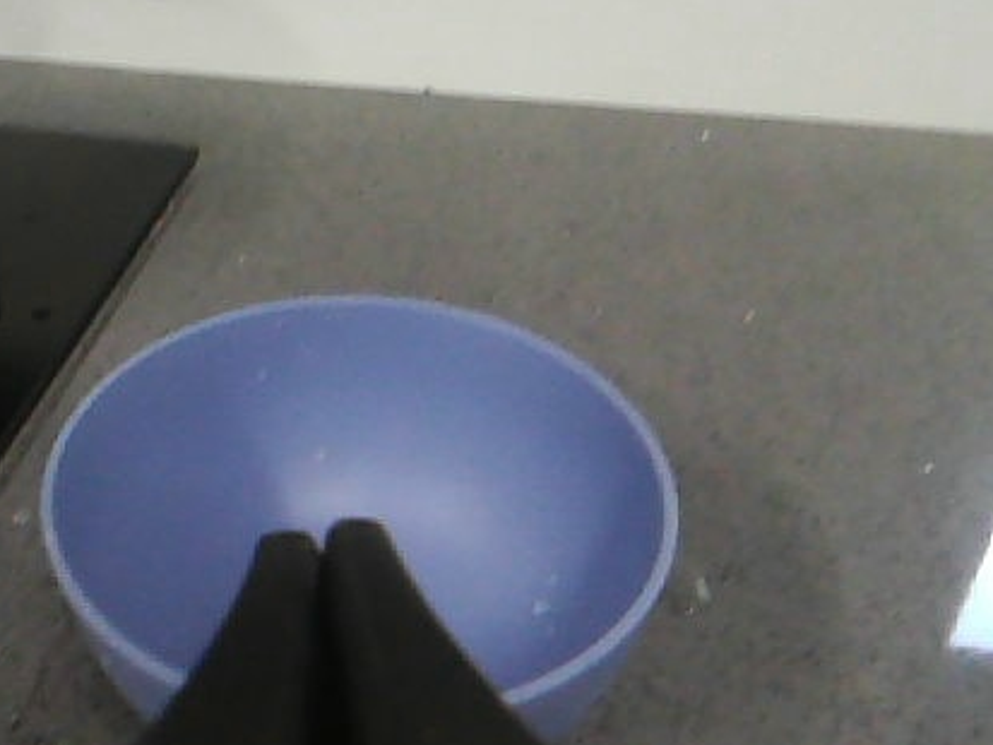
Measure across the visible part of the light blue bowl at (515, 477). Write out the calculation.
Real size ≈ 14.7 cm
Edges: (44, 493), (678, 530)
Size in pixels = √((678 - 44)² + (530 - 493)²) = 635 px
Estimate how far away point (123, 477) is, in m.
0.31
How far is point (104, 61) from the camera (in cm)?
68.7
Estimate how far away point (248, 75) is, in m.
0.67
